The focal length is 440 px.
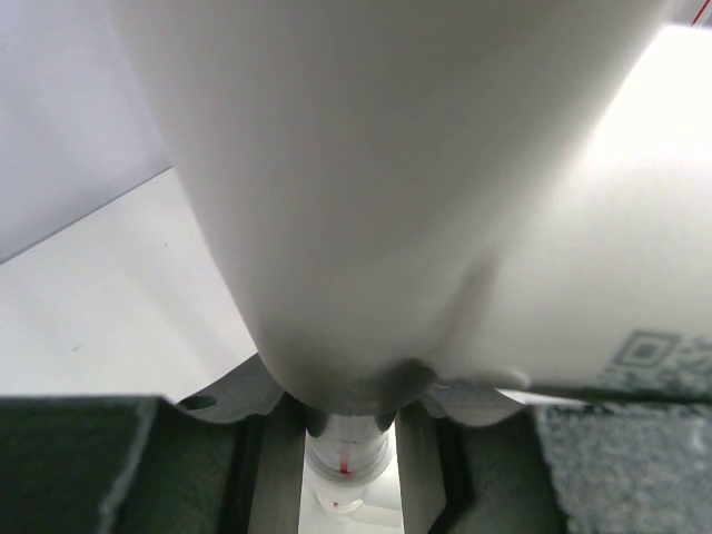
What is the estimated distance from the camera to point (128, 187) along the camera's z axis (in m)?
0.675

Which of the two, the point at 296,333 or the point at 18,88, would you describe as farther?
the point at 18,88

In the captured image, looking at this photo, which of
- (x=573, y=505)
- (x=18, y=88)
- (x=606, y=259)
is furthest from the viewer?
(x=18, y=88)

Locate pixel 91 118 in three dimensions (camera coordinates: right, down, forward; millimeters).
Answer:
(-358, -203, 575)

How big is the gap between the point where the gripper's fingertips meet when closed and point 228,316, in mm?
424

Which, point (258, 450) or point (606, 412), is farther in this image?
point (258, 450)

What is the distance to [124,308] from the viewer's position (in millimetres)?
540

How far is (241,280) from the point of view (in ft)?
0.218

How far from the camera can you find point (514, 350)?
0.065 meters

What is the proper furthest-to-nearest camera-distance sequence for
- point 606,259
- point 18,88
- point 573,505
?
point 18,88 > point 606,259 > point 573,505

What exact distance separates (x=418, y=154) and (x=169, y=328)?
1.771 ft

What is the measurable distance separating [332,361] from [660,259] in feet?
0.162

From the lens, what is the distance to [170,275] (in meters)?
0.573

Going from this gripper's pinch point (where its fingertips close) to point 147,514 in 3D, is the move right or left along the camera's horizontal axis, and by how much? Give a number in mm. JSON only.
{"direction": "left", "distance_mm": 17}

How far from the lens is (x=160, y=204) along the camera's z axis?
649 millimetres

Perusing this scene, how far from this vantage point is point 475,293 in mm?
62

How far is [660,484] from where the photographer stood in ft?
0.099

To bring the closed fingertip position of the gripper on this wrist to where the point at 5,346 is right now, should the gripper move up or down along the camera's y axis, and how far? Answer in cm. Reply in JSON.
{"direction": "down", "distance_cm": 7.1}

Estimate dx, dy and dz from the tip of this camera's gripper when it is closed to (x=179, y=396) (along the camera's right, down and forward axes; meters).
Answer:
(-0.197, 0.121, 0.327)

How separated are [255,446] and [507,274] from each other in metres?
0.042

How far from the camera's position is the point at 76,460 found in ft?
0.103

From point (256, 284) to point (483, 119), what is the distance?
39 mm

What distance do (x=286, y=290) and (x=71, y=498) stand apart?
3.7 centimetres

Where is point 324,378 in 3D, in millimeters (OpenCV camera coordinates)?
(-6, 19, 77)

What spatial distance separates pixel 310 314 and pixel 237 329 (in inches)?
19.28

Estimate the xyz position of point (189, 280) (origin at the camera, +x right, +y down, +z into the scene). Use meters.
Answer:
(-0.223, 0.014, 0.568)

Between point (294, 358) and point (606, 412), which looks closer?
point (606, 412)
